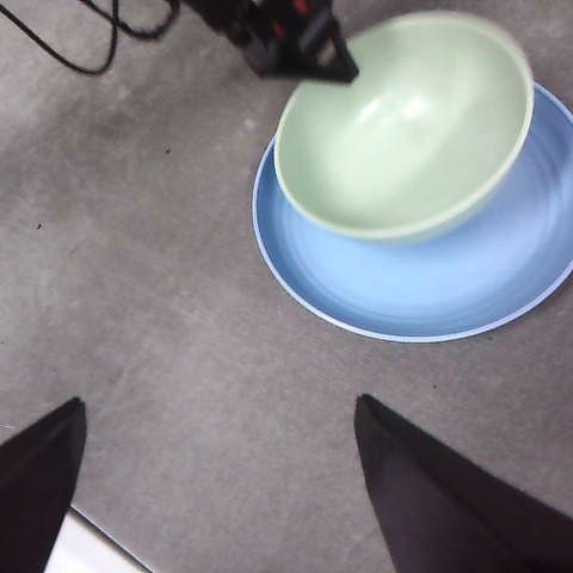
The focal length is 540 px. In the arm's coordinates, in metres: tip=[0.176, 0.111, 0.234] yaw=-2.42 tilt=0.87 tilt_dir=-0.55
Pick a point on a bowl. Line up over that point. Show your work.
Bowl: pixel (401, 119)
Going straight down, the gripper lands at: (342, 494)
Offset right in the image ≈ 0.062 m
Offset up in the image ≈ 0.221 m
Image right, in the arm's axes = (cos(yaw), sin(yaw)) = (cos(-2.42), sin(-2.42)) = (-0.751, -0.661)
Image up, in the arm's axes = (-sin(yaw), cos(yaw)) = (0.661, -0.751)
Move = offset right × image right + offset up × image up = 0.062 × (-0.751, -0.661) + 0.221 × (0.661, -0.751) = (0.100, -0.207) m
Target = tip + move = (0.176, 0.111) + (0.100, -0.207) = (0.276, -0.096) m
Distance to move = √(0.100² + (-0.207)²) = 0.230 m
Lined up before the move (within 0.02 m)? 0.230 ≥ 0.02, so no
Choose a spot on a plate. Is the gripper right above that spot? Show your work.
Plate: pixel (449, 281)
Going straight down, the gripper lands at: (342, 494)
Offset right in the image ≈ 0.075 m
Offset up in the image ≈ 0.120 m
Image right, in the arm's axes = (cos(yaw), sin(yaw)) = (cos(-2.42), sin(-2.42)) = (-0.751, -0.661)
Image up, in the arm's axes = (-sin(yaw), cos(yaw)) = (0.661, -0.751)
Move = offset right × image right + offset up × image up = 0.075 × (-0.751, -0.661) + 0.120 × (0.661, -0.751) = (0.023, -0.140) m
Target = tip + move = (0.176, 0.111) + (0.023, -0.140) = (0.199, -0.029) m
Distance to move = √(0.023² + (-0.140)²) = 0.142 m
Lined up (within 0.02 m)? 0.142 ≥ 0.02, so no
